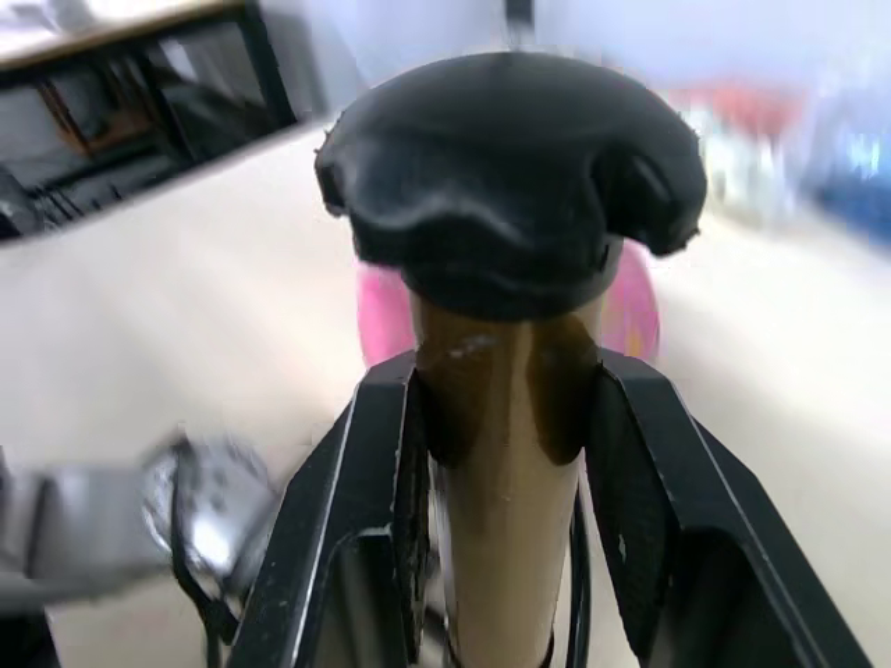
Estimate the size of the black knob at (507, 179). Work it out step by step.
Real size ≈ 4.2 cm
Edge pixels: (363, 259), (658, 96)
Size in pixels = √((658 − 363)² + (259 − 96)²) = 337 px
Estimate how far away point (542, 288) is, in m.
0.062
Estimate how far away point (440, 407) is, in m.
0.080
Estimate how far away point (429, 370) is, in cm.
7.8
